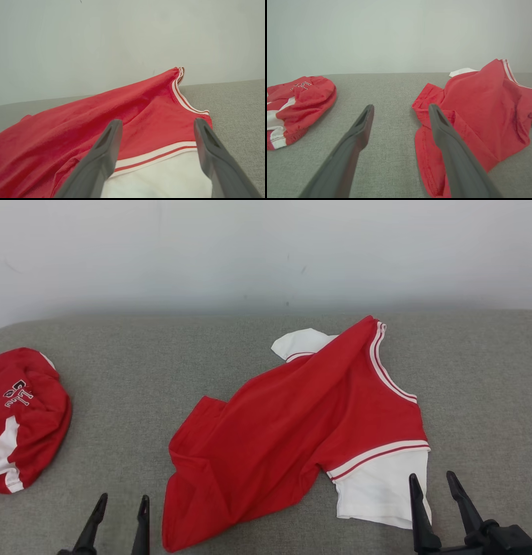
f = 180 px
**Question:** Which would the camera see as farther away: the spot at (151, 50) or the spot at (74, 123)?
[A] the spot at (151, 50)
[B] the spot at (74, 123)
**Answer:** A

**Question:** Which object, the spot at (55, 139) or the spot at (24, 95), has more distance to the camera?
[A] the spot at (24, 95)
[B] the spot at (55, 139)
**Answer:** A

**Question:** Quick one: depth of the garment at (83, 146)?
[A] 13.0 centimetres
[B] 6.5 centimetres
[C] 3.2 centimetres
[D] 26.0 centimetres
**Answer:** D

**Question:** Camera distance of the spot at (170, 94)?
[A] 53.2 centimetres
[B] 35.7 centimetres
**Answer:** B

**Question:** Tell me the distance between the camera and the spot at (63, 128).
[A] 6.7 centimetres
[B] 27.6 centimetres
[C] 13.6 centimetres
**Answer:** B

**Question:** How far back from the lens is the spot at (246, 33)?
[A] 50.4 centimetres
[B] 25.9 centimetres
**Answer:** A

